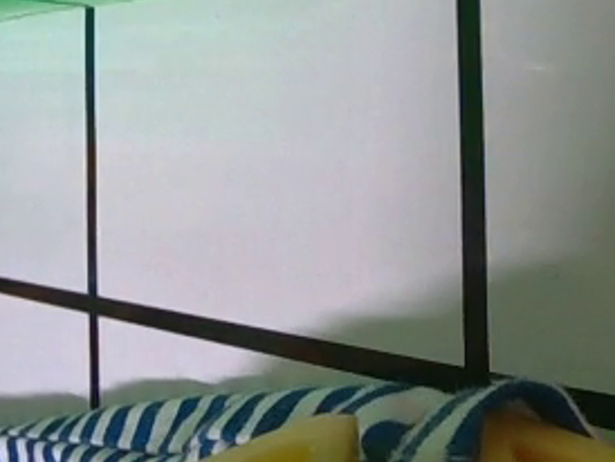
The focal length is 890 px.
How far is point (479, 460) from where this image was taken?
80 millimetres

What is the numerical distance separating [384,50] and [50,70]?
0.336ft

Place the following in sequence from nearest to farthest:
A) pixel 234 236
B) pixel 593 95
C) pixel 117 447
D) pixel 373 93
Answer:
pixel 593 95, pixel 373 93, pixel 234 236, pixel 117 447

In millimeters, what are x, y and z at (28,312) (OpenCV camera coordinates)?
(-64, 18, 213)

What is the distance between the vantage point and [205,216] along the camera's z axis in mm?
158

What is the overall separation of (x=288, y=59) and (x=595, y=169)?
5.7 cm

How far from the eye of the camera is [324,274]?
13.5cm

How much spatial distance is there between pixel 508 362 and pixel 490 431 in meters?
0.027

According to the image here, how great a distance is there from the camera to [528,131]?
0.346 feet

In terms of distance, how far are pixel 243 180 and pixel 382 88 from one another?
1.38 inches

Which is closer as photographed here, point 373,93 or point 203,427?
point 373,93

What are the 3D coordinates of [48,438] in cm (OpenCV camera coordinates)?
(-5.5, 4.4, 20.1)

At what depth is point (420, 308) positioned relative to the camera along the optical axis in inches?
4.77

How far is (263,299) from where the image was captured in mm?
146

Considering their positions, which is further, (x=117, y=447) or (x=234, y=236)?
(x=117, y=447)

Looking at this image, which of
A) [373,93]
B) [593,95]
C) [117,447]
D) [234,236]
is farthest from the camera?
[117,447]

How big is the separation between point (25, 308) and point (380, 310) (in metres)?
0.115

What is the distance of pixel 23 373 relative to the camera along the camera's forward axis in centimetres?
21.6

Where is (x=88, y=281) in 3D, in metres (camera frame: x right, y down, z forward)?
(-0.045, 0.010, 0.190)

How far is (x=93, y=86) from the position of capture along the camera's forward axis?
0.605 ft

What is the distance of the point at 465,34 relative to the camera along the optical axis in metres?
0.111
